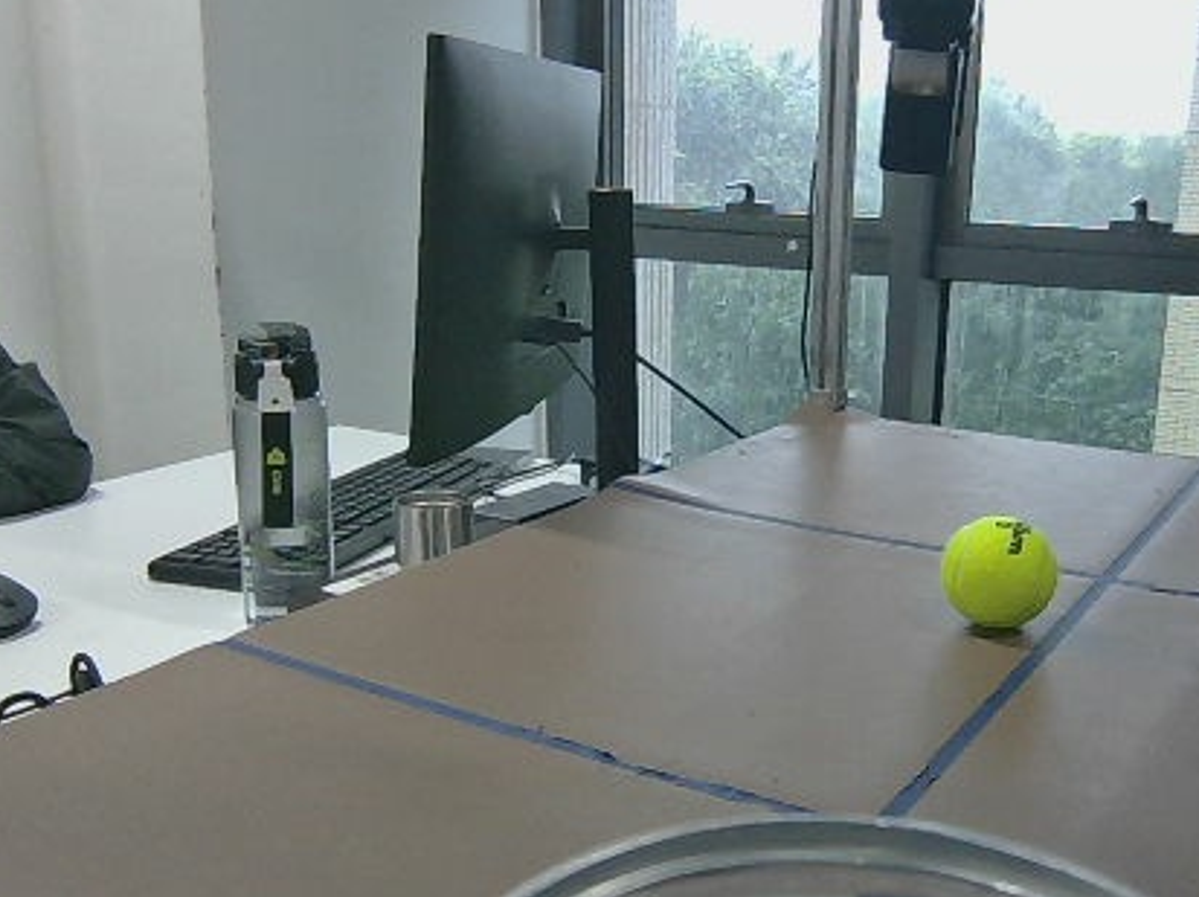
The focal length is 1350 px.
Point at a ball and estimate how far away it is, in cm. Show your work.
Pixel: (1003, 558)
Endpoints: (942, 573), (1058, 573)
Apparent size = 1058 - 942 = 116 px
Real size ≈ 6.6 cm
Distance = focal length * real size / apparent size = 1350 * 6.6 / 116 = 76.8 cm
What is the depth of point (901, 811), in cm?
58.6
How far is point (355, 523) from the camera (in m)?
1.278
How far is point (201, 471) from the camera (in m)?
1.533
